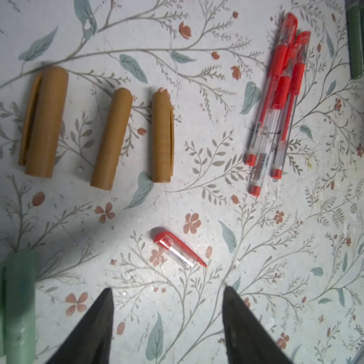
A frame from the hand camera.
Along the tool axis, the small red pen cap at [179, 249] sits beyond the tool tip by 5.5 cm.
